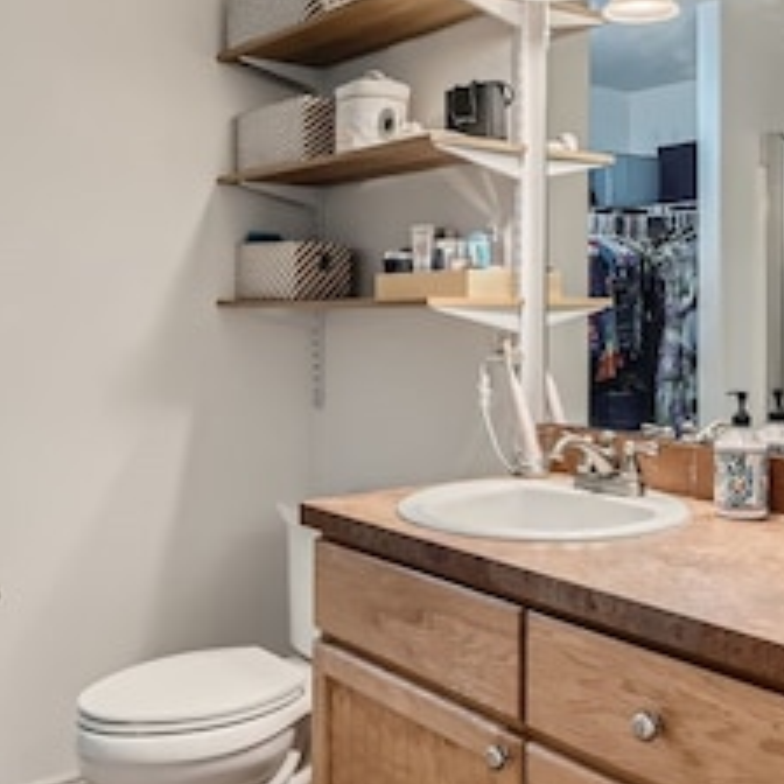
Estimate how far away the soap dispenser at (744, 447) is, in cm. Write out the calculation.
Endpoints: (740, 390), (740, 519)
Actual span ≈ 21.3 cm
Span in pixels = 519 - 390 = 129 px
Focal length ≈ 1060 px
Distance = focal length × actual span / span in pixels = 1060 × 21.3 / 129 = 175.0 cm
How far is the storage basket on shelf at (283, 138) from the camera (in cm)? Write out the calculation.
Endpoints: (232, 146), (334, 120)
Actual span ≈ 26.0 cm
Span in pixels = √((334 - 232)² + (146 - 120)²) = 105 px
Distance = focal length × actual span / span in pixels = 1060 × 26.0 / 105 = 262.5 cm
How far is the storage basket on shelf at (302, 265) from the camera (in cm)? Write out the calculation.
Endpoints: (234, 270), (356, 272)
Actual span ≈ 30.5 cm
Span in pixels = √((356 - 234)² + (272 - 270)²) = 122 px
Distance = focal length × actual span / span in pixels = 1060 × 30.5 / 122 = 265.0 cm
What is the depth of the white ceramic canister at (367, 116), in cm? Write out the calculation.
Endpoints: (371, 71), (371, 145)
Actual span ≈ 16.8 cm
Span in pixels = 145 - 71 = 74 px
Distance = focal length × actual span / span in pixels = 1060 × 16.8 / 74 = 240.6 cm
